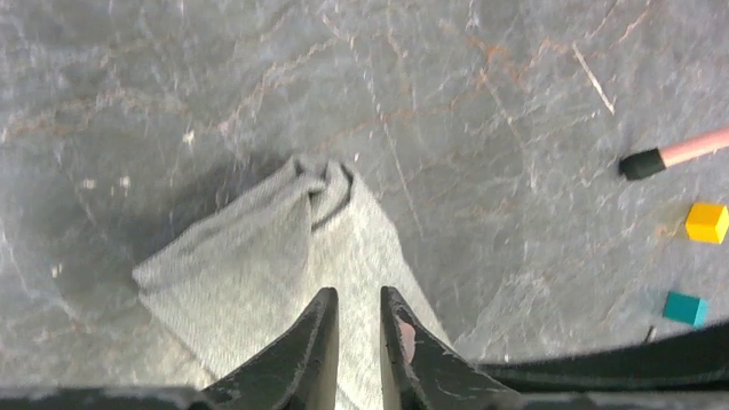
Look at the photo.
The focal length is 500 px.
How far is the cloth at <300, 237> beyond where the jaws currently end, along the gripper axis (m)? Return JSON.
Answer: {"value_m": 0.04}
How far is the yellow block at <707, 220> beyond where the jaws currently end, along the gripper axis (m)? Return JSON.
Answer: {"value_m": 0.20}
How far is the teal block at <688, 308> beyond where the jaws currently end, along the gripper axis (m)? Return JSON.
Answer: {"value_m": 0.14}
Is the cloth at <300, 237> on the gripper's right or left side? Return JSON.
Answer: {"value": "left"}
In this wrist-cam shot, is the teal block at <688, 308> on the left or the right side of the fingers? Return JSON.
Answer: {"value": "right"}
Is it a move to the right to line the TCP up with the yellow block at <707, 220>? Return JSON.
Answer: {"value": true}
